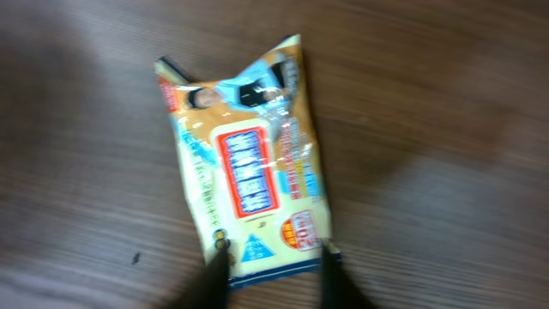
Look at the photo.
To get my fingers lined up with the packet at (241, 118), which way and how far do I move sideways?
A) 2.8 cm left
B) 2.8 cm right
A
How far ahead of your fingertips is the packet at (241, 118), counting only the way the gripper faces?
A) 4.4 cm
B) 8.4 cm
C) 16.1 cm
C
